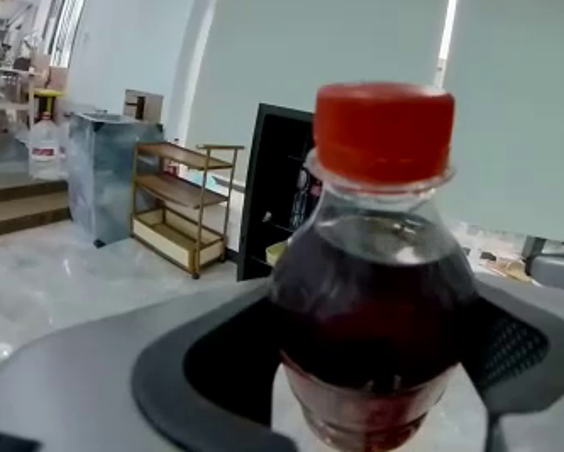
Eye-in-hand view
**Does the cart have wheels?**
Yes, small ones.

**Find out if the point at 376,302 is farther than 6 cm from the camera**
yes

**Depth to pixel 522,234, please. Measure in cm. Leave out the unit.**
110.7

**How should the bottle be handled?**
Grip its body gently and keep it upright.

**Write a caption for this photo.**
A gripper holds a red-capped bottle of dark liquid in a room with a wooden cart.

